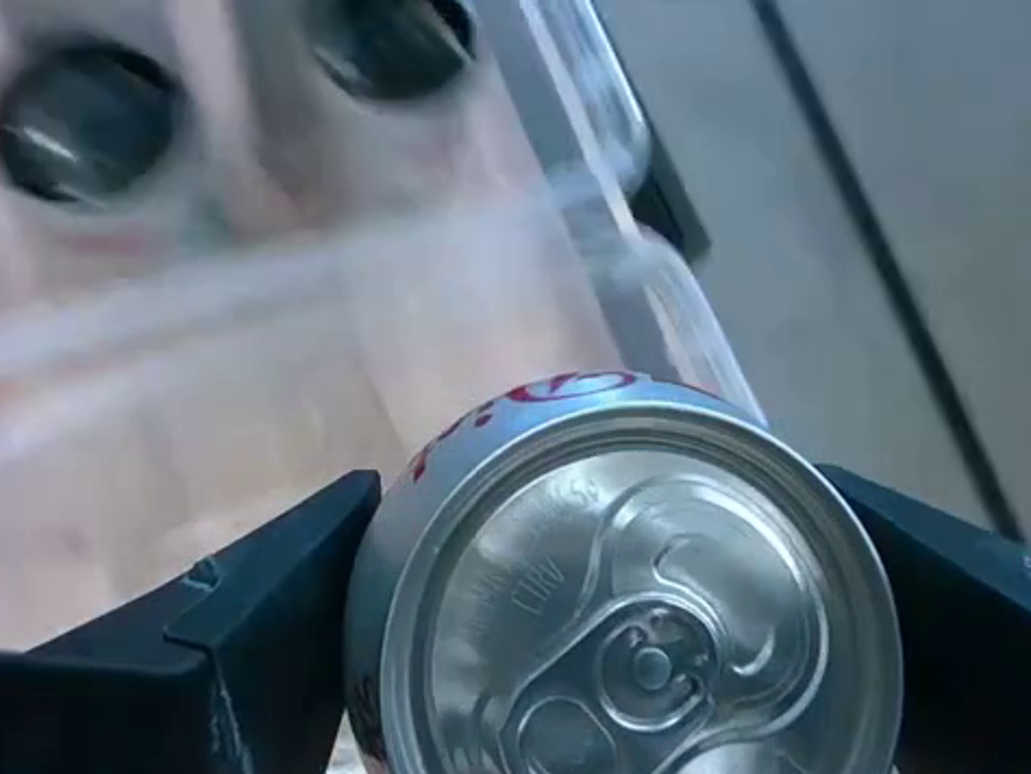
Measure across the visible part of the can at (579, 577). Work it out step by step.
Actual span ~ 6.3 cm
Opposite edges: (353, 577), (884, 577)
Span in the image = 884 - 353 = 531 px
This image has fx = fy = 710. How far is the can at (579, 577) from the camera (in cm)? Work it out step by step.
Distance from the camera = focal length * actual span / span in the image = 710 * 6.3 / 531 = 8.4 cm
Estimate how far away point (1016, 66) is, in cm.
175.5
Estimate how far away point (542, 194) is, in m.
0.422
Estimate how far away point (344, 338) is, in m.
0.366
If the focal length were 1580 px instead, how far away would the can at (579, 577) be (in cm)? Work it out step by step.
Distance from the camera = focal length * actual span / span in the image = 1580 * 6.3 / 531 = 18.7 cm
